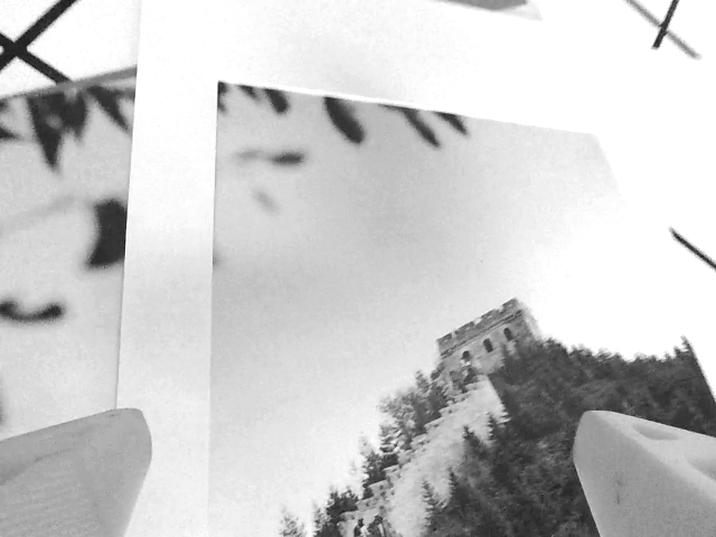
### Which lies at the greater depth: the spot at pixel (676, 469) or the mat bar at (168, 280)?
the mat bar at (168, 280)

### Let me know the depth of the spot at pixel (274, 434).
~135 millimetres

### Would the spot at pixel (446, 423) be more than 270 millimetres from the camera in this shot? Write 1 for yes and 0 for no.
0

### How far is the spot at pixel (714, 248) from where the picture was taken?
~205 millimetres

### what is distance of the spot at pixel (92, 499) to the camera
~76 millimetres

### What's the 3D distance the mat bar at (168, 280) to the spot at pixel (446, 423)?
~102 millimetres

